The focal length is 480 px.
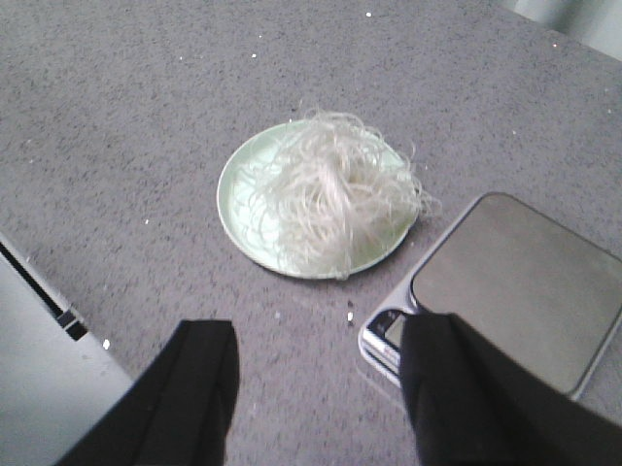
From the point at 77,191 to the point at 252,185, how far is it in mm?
169

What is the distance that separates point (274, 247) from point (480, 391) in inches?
13.38

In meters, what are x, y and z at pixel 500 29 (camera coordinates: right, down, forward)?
(0.248, -0.248, 0.623)

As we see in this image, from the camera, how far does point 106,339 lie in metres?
0.39

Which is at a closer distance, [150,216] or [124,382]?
[124,382]

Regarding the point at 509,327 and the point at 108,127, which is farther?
the point at 108,127

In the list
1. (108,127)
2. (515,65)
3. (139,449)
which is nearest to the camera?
(139,449)

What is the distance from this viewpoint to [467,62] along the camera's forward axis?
1.919 feet

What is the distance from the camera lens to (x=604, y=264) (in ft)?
1.27

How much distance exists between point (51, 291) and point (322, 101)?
33.3 cm

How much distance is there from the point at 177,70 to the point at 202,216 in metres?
0.21

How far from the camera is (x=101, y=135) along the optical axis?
508 millimetres

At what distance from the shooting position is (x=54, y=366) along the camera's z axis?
37.3 centimetres

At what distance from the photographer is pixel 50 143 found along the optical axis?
50.1 centimetres

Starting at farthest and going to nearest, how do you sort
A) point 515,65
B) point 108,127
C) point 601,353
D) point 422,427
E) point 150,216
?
1. point 515,65
2. point 108,127
3. point 150,216
4. point 601,353
5. point 422,427

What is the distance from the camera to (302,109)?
0.54 m

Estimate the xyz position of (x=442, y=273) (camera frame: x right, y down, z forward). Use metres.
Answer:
(0.107, 0.041, 0.381)

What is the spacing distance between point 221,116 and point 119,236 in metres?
0.17

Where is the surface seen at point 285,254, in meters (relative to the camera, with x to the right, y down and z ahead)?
(-0.019, 0.028, 0.409)

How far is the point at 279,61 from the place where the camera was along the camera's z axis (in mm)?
580

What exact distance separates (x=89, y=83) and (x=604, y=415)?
59.3 cm

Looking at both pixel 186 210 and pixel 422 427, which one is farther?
pixel 186 210

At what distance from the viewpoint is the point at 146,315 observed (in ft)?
1.30
